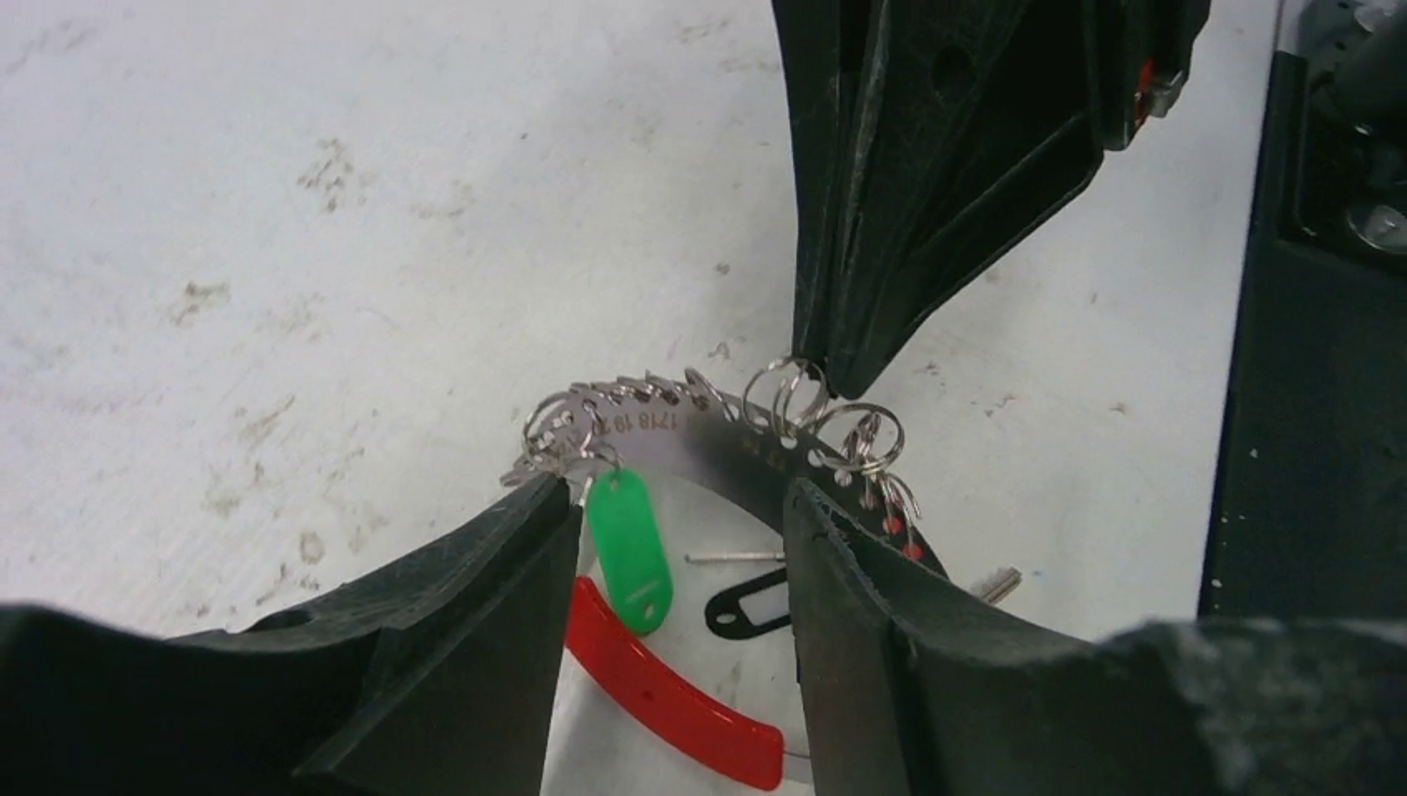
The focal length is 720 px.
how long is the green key approximately 4.8 centimetres
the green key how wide approximately 1.8 centimetres
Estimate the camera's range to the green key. approximately 20.2 centimetres
